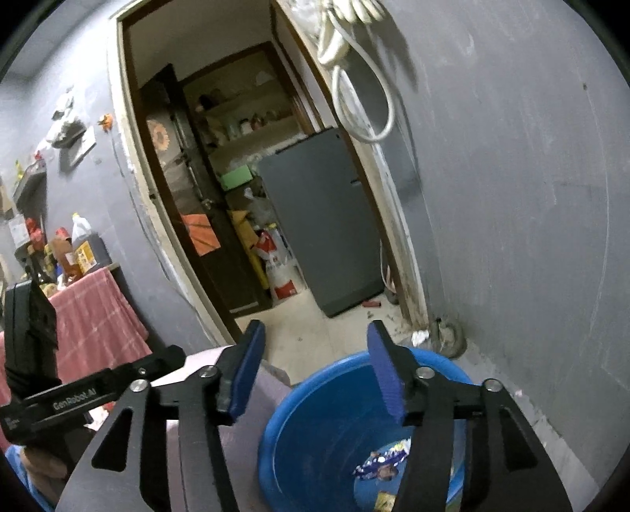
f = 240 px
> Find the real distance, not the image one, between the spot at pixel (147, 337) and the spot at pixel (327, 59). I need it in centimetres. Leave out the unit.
104
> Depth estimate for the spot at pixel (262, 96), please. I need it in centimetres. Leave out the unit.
166
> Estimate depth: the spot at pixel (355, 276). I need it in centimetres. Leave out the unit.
119
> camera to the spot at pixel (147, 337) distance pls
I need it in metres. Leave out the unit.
0.69
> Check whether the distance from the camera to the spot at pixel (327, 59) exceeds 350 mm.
yes
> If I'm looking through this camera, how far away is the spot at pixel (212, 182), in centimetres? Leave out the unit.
147
